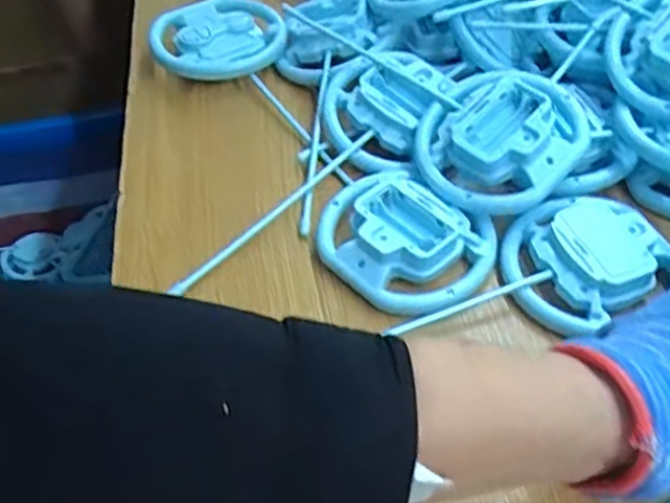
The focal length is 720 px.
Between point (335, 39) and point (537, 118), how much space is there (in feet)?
0.655

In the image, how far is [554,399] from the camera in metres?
0.232

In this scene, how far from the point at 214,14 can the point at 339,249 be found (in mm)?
289

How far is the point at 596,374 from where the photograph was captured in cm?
24.9

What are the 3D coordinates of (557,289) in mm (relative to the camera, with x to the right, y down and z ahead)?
(128, 22, 404)

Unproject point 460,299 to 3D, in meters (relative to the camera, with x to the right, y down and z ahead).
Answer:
(0.072, 0.027, 0.406)

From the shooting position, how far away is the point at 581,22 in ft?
1.746

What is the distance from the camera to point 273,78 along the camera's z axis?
58.6cm

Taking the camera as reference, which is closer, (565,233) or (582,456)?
(582,456)

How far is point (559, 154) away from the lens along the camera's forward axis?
43.6 centimetres

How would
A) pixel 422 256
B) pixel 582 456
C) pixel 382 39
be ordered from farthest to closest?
pixel 382 39, pixel 422 256, pixel 582 456

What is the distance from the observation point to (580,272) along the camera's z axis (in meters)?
0.397

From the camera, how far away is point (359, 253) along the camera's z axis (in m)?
0.417

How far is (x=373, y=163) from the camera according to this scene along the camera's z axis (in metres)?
0.486

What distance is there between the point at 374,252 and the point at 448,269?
0.161ft

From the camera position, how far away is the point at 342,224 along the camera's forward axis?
1.457 ft

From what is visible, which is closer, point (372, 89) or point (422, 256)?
point (422, 256)

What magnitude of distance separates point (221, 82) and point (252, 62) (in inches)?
1.41

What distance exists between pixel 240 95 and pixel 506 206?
0.256m

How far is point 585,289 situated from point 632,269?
0.028 m

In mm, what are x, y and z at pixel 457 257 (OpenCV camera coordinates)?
(73, 4, 424)

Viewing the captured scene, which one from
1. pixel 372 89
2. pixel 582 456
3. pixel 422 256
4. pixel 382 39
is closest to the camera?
pixel 582 456

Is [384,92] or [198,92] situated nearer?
[384,92]
